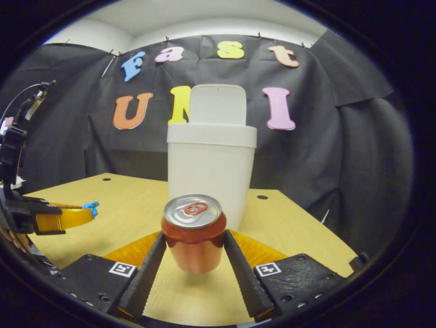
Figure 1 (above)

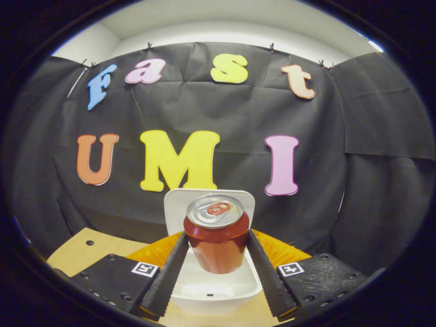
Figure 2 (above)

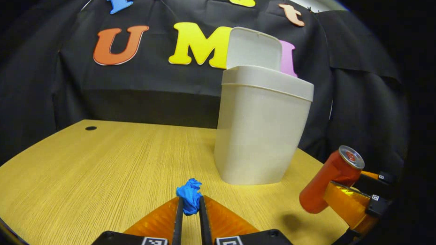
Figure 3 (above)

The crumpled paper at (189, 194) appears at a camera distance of 132mm.
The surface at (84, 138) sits 332mm from the camera.
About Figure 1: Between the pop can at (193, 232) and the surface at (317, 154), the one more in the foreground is the pop can at (193, 232).
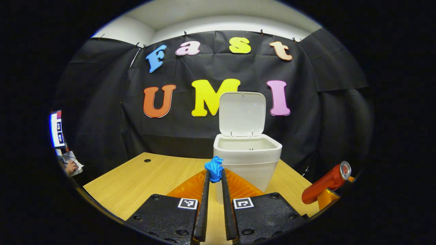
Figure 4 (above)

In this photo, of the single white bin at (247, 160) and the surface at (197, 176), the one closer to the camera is the surface at (197, 176).
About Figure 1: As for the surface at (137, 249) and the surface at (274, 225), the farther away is the surface at (274, 225).
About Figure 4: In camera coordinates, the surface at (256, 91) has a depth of 688mm.
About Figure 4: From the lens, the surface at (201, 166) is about 584mm away.
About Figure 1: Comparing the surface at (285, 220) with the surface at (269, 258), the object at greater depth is the surface at (285, 220).
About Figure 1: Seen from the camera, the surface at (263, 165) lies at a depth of 780mm.
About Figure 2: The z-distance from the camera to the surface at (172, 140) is 611mm.
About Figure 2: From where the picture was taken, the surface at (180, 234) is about 122mm away.
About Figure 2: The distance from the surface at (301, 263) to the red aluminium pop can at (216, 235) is 68mm.
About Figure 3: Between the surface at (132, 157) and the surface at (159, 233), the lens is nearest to the surface at (159, 233).
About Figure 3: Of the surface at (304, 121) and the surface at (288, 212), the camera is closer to the surface at (288, 212).
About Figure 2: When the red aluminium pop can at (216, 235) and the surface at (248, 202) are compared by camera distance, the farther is the surface at (248, 202).
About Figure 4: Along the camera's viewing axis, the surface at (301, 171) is 653mm out.
